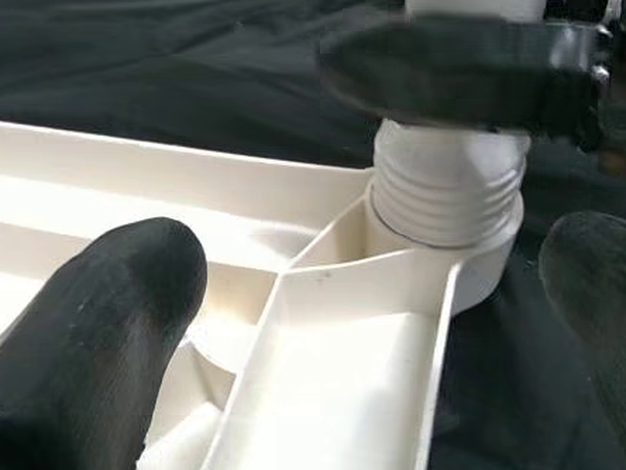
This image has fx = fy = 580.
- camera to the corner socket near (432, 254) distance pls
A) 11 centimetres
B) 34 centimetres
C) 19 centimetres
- C) 19 centimetres
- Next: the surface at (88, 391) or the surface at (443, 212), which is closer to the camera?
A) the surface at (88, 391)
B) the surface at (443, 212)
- A) the surface at (88, 391)
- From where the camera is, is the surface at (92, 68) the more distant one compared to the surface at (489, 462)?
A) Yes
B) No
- A) Yes
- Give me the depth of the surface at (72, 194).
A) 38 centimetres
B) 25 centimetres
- B) 25 centimetres
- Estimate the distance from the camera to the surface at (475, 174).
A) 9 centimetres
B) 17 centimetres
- B) 17 centimetres
